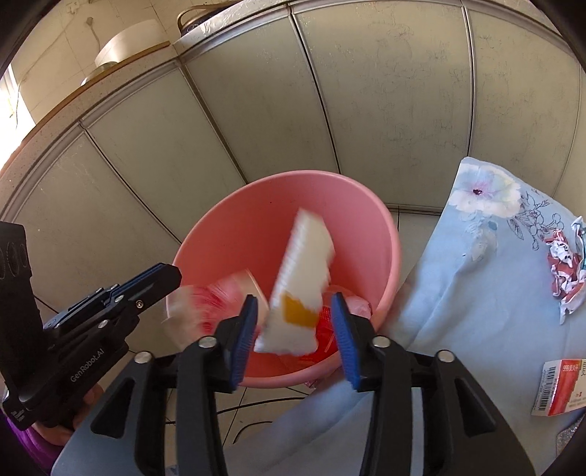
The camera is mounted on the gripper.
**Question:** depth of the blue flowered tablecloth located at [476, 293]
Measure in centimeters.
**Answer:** That's 12.1 cm.

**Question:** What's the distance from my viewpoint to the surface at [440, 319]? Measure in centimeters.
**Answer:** It's roughly 11.9 cm from the lens.

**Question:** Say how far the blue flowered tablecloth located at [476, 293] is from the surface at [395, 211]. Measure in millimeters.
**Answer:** ~666 mm

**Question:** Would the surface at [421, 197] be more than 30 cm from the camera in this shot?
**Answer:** yes

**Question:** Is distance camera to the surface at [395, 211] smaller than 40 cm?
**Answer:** no

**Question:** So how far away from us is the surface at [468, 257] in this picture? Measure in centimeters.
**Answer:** The surface at [468, 257] sits about 13.2 cm away.

